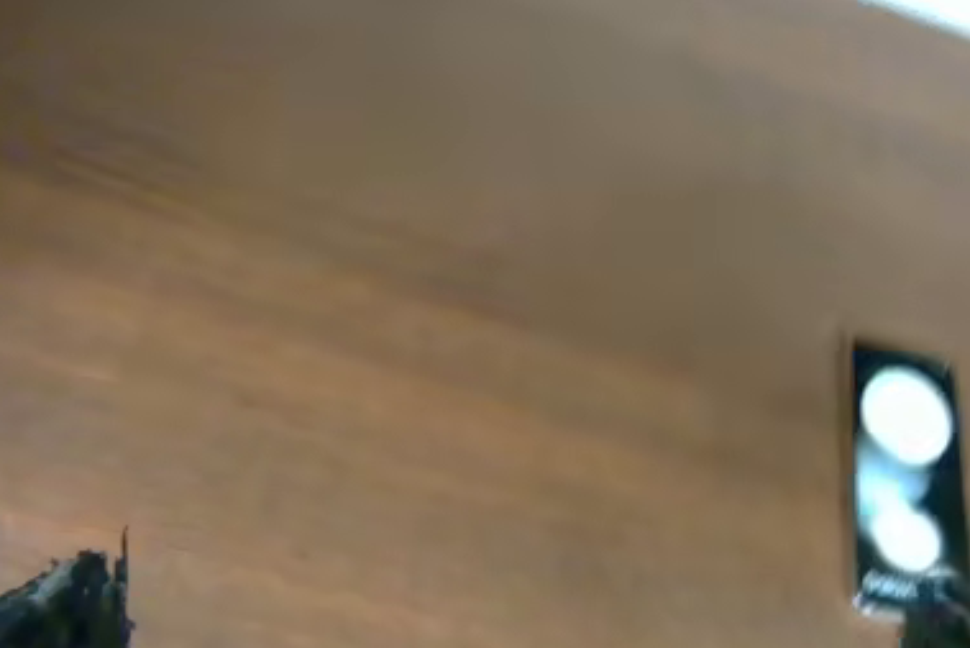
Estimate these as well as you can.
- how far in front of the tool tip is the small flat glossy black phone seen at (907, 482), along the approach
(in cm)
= 29.5
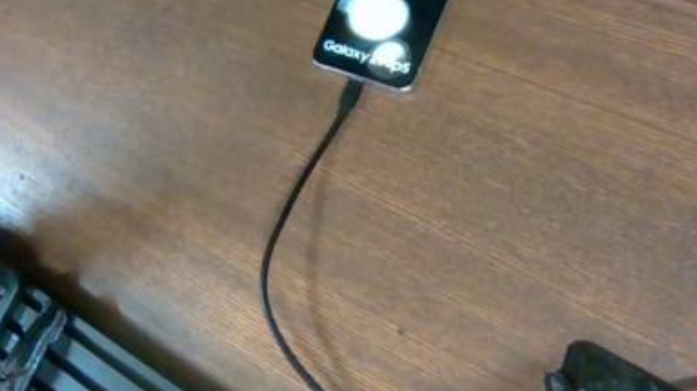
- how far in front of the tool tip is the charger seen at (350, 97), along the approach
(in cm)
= 29.0
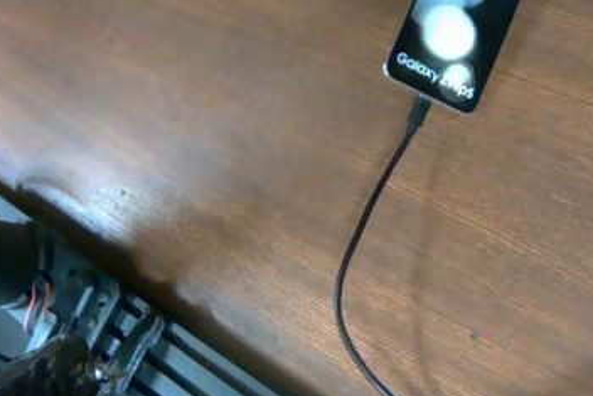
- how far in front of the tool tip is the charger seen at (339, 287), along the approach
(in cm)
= 23.2
